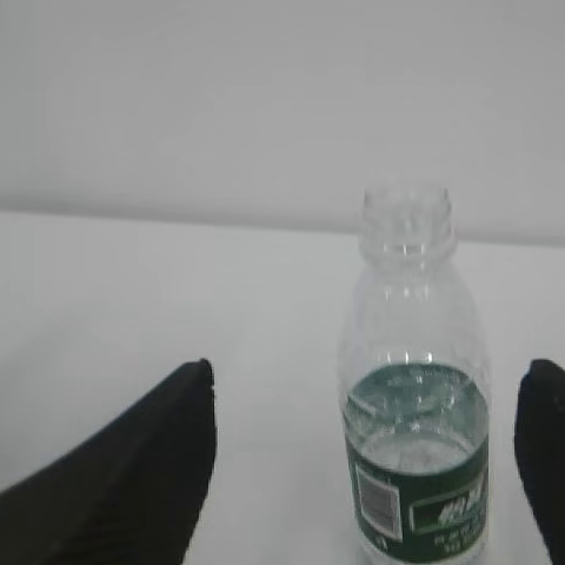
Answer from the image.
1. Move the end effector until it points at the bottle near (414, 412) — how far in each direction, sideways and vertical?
right 0.8 inches; down 2.4 inches
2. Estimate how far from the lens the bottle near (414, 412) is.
8.1 inches
